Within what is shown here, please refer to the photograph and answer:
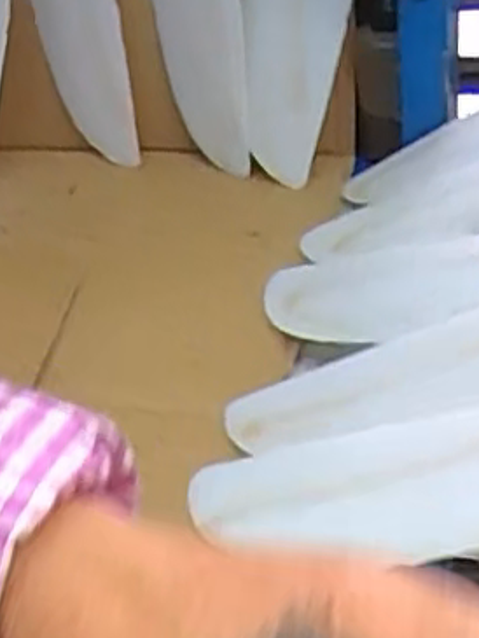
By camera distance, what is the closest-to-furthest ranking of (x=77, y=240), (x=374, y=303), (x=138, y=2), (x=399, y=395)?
(x=399, y=395), (x=374, y=303), (x=77, y=240), (x=138, y=2)

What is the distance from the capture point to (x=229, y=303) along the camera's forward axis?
580mm

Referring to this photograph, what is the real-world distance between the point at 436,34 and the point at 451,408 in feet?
0.944

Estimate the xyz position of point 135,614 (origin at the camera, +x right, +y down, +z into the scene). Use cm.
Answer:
(-2.0, 5.8, 20.2)

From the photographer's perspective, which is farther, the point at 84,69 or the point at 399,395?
the point at 84,69

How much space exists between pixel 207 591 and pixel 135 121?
0.562 meters

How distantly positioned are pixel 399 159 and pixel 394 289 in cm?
15.7

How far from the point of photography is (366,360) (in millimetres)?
486

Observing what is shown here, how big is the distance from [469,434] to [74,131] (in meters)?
0.439

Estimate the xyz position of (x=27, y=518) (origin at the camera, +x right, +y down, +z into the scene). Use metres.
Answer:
(-0.046, 0.043, 0.224)

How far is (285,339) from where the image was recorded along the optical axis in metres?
0.548

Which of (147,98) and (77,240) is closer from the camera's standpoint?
(77,240)

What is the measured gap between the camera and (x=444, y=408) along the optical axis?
428 millimetres

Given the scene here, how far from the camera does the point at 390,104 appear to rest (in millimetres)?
682

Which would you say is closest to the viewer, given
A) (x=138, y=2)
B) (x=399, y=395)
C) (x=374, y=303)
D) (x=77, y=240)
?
(x=399, y=395)

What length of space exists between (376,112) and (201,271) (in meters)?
0.178

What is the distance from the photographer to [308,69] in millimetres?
960

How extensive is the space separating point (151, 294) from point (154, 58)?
8.21 inches

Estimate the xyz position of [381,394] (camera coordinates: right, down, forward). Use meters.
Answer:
(0.063, 0.033, 0.460)

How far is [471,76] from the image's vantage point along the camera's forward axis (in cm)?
91.8

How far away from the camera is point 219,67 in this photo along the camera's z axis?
78.9 centimetres

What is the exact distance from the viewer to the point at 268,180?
674mm
